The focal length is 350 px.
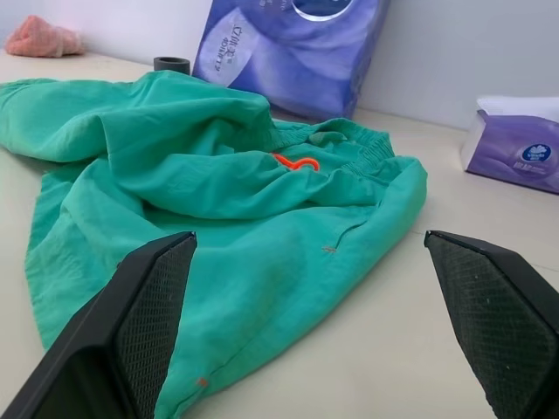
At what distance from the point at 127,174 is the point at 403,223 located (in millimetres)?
201

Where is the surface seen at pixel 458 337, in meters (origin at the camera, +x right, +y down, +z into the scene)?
(0.046, 0.032, 0.087)

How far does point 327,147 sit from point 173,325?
1.140 ft

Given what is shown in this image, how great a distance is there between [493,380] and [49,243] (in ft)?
0.670

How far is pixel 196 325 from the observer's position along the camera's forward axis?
0.487 ft

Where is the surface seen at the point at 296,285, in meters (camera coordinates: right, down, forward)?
(0.011, 0.042, 0.192)

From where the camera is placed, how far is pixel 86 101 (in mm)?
317

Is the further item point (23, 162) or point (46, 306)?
point (23, 162)

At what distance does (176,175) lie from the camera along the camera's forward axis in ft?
0.785

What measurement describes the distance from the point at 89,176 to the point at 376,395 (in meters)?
0.206

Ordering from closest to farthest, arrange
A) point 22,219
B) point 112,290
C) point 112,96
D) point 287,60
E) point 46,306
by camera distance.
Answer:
point 112,290 < point 46,306 < point 22,219 < point 112,96 < point 287,60

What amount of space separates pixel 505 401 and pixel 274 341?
0.106 m

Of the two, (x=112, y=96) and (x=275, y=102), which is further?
(x=275, y=102)

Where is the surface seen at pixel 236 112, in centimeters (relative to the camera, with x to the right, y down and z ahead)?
(-3.6, -8.5, 30.1)

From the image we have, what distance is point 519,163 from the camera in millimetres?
403

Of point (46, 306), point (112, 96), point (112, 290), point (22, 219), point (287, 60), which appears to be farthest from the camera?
point (287, 60)

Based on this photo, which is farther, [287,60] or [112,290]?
[287,60]

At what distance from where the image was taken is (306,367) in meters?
0.153

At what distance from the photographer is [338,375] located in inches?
5.95

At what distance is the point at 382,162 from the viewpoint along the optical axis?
1.129ft

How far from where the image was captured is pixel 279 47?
1.564 feet

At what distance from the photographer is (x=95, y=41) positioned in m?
0.727

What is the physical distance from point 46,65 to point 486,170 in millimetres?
736
